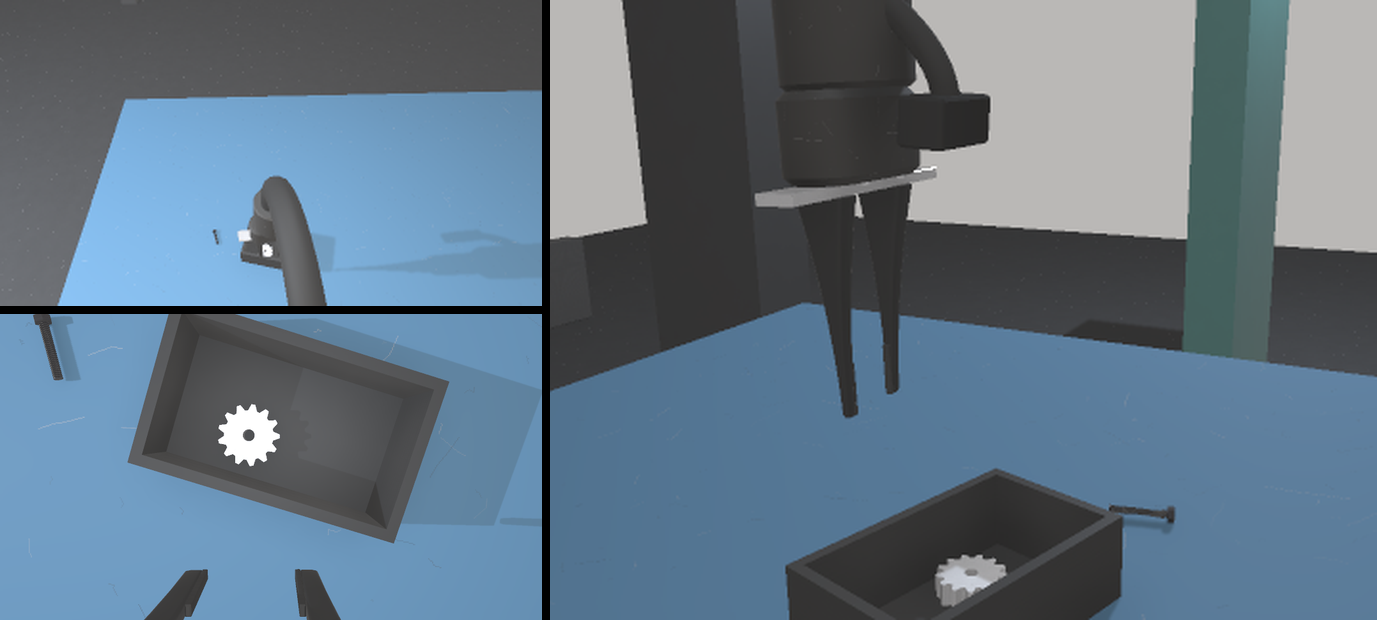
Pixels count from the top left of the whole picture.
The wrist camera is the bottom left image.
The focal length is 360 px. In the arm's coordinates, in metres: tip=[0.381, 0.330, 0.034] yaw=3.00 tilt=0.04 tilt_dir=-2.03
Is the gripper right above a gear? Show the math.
Gear: at (238, 434)
Going straight down, the gripper lands at: (260, 514)
Offset right in the image ≈ -0.013 m
Offset up in the image ≈ 0.055 m
Image right, in the arm's axes = (cos(yaw), sin(yaw)) = (cos(3.00), sin(3.00)) = (-0.990, 0.141)
Image up, in the arm's axes = (-sin(yaw), cos(yaw)) = (-0.141, -0.990)
Move = offset right · image right + offset up · image up = -0.013 · (-0.990, 0.141) + 0.055 · (-0.141, -0.990) = (0.005, -0.056) m
New position = tip + move = (0.381, 0.330) + (0.005, -0.056) = (0.386, 0.274) m
Length of the move = √(0.005² + (-0.056)²) = 0.056 m
Lined up (within 0.02 m)? 0.056 ≥ 0.02, so no
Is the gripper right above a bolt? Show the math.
Bolt: at (49, 344)
Going straight down, the gripper lands at: (260, 514)
Offset right in the image ≈ -0.133 m
Offset up in the image ≈ 0.114 m
Image right, in the arm's axes = (cos(yaw), sin(yaw)) = (cos(3.00), sin(3.00)) = (-0.990, 0.141)
Image up, in the arm's axes = (-sin(yaw), cos(yaw)) = (-0.141, -0.990)
Move = offset right · image right + offset up · image up = -0.133 · (-0.990, 0.141) + 0.114 · (-0.141, -0.990) = (0.116, -0.132) m
New position = tip + move = (0.381, 0.330) + (0.116, -0.132) = (0.497, 0.198) m
Length of the move = √(0.116² + (-0.132)²) = 0.176 m
Lined up (within 0.02 m)? 0.176 ≥ 0.02, so no
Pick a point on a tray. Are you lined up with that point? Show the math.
Tray: at (317, 409)
Going straight down, the gripper lands at: (260, 514)
Offset right in the image ≈ 0.038 m
Offset up in the image ≈ 0.071 m
Image right, in the arm's axes = (cos(yaw), sin(yaw)) = (cos(3.00), sin(3.00)) = (-0.990, 0.141)
Image up, in the arm's axes = (-sin(yaw), cos(yaw)) = (-0.141, -0.990)
Move = offset right · image right + offset up · image up = 0.038 · (-0.990, 0.141) + 0.071 · (-0.141, -0.990) = (-0.048, -0.065) m
New position = tip + move = (0.381, 0.330) + (-0.048, -0.065) = (0.333, 0.265) m
Length of the move = √((-0.048)² + (-0.065)²) = 0.081 m
Lined up (within 0.02 m)? 0.081 ≥ 0.02, so no
